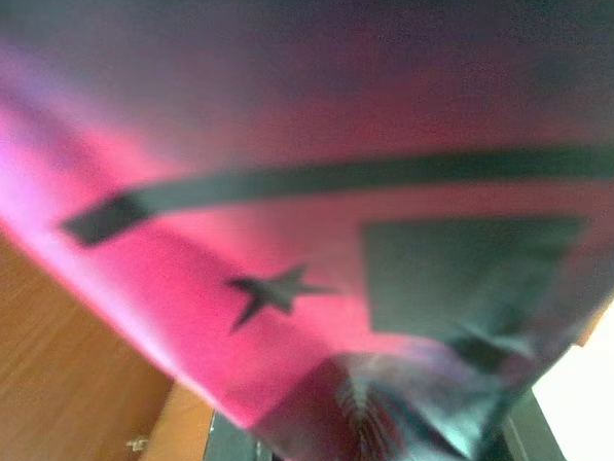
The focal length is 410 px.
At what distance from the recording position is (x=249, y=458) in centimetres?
6.9

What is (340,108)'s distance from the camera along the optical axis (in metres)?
0.044

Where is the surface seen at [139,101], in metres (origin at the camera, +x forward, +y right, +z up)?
(0.048, -0.020, 0.015)

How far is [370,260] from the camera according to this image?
47 millimetres

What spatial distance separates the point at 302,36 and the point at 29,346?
0.167m

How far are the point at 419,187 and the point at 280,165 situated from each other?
0.052ft

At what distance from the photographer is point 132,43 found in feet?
0.156

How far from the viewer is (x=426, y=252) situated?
46mm

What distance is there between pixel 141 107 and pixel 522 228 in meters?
0.046

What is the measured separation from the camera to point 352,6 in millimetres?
42

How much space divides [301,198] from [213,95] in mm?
15

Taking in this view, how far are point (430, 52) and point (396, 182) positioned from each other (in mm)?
14

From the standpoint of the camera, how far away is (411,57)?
0.139 ft

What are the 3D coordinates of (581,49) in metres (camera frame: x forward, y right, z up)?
(0.041, 0.028, 0.019)

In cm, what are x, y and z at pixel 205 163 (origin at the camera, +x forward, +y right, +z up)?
(4.7, -1.2, 0.8)

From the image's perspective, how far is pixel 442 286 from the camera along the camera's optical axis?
4.7 centimetres

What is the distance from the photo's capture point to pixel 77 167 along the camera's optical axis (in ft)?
0.165
